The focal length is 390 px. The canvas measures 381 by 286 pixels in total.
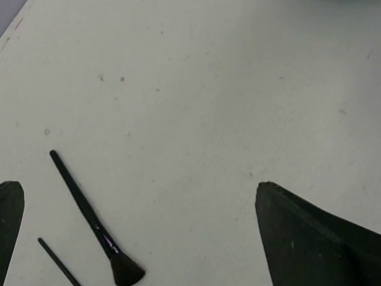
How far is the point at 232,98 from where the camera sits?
40.0cm

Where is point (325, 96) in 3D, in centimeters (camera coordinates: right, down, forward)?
(12.6, -4.4, 37.8)

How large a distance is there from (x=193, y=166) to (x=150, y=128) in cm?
6.4

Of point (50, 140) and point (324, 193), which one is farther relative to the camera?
point (50, 140)

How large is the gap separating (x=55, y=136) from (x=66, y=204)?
8.4 cm

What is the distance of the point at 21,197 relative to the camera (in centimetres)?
14.7

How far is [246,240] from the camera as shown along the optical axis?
0.353 m

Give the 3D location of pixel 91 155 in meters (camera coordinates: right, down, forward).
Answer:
(-0.108, 0.014, 0.417)

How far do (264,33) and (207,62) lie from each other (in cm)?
6.5

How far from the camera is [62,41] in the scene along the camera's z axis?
1.570 feet

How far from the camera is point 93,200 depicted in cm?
40.0

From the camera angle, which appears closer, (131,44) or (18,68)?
(131,44)

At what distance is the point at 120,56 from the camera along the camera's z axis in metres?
0.450

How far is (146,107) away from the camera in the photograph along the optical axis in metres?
0.420

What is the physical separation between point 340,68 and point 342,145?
0.253ft

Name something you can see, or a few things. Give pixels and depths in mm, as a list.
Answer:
- flat-headed brush (93, 221): 385 mm

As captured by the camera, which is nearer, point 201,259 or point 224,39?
point 201,259

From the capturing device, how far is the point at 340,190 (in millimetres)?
348
